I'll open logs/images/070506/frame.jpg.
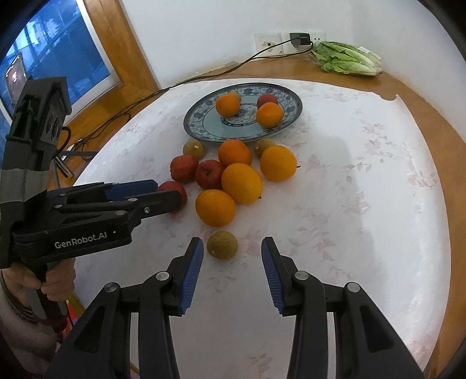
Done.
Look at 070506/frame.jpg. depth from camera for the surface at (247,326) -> The surface at (247,326) sits about 0.112m away.
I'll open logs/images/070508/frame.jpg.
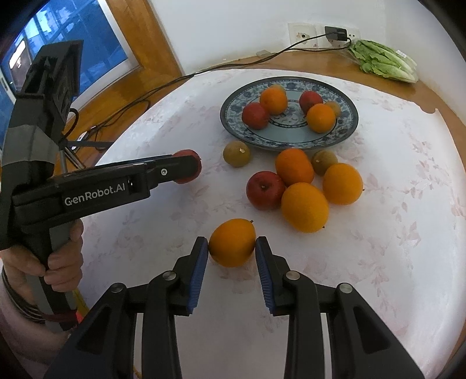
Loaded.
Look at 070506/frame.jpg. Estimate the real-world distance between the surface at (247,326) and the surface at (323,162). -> About 0.176m.
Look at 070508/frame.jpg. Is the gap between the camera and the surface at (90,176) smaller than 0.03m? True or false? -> false
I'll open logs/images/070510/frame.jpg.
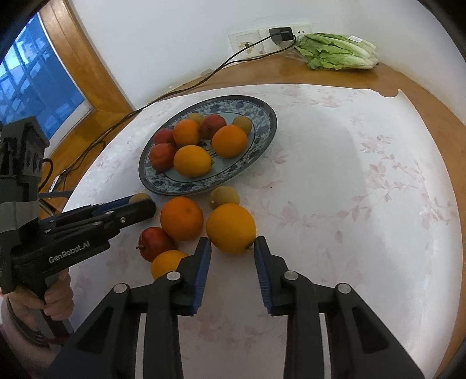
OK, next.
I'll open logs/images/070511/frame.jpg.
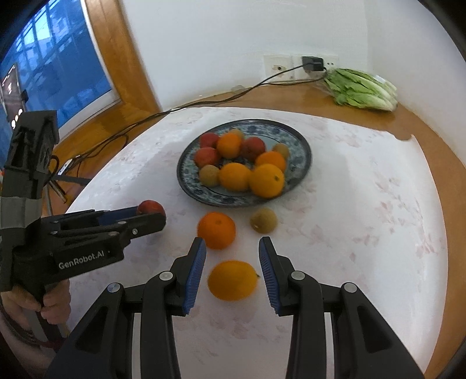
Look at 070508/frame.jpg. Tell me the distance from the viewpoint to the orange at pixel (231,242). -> Maybe 0.113m.
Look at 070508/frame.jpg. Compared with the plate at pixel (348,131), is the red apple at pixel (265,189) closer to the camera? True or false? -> true
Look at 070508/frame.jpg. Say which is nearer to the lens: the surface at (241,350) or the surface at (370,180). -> Looks like the surface at (241,350).
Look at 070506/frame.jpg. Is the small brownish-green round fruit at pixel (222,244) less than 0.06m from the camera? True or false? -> false
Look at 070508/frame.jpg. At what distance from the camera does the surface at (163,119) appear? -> Depth: 0.286m.
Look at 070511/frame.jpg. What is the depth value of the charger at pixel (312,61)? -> About 0.350m from the camera.
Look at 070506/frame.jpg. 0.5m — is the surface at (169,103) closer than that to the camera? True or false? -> true
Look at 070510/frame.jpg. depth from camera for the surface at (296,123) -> It's roughly 0.192m from the lens.
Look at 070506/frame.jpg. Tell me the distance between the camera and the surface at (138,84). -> Somewhere near 0.421m.
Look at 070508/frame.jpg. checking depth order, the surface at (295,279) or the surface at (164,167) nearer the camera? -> The surface at (295,279) is nearer the lens.
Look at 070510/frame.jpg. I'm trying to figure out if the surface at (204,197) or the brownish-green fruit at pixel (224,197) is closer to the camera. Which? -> The brownish-green fruit at pixel (224,197), it seems.
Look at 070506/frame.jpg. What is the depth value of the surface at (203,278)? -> Roughly 0.141m from the viewpoint.
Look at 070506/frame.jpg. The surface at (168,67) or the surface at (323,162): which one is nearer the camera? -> The surface at (323,162) is closer.
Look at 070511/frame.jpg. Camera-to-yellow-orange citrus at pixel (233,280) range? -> I'd estimate 0.125m.
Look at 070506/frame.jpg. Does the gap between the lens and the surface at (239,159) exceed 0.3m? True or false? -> false
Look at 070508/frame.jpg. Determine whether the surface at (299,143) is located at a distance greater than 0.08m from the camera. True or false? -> true
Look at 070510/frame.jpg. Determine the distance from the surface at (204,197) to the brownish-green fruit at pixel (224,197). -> My estimate is 0.034m.
